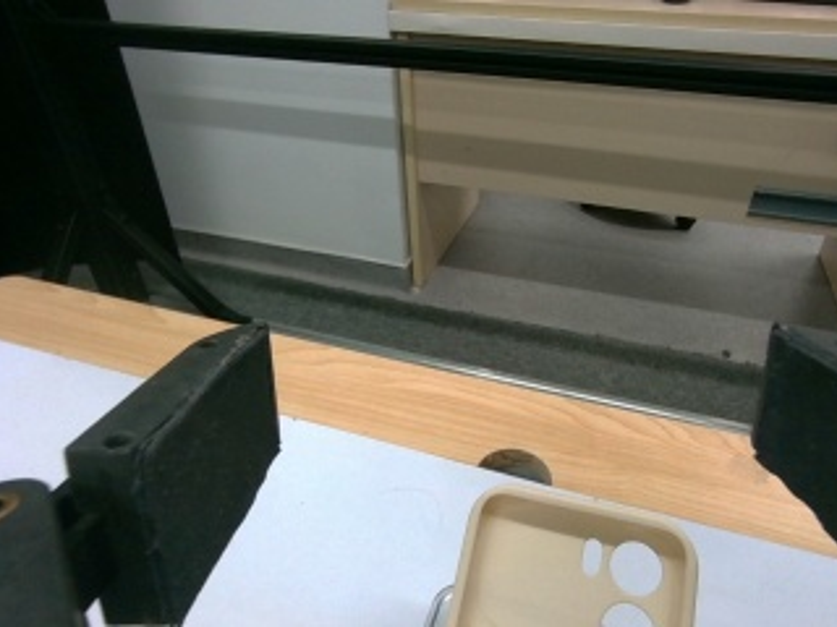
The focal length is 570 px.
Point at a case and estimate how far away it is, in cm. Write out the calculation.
Pixel: (571, 560)
Edge pixels: (461, 556), (697, 556)
Span in the image = 697 - 461 = 236 px
Real span ~ 8.2 cm
Depth = focal length * real span / span in the image = 570 * 8.2 / 236 = 19.8 cm
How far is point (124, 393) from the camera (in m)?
0.401
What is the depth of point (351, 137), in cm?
140.3
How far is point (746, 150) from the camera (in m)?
1.157
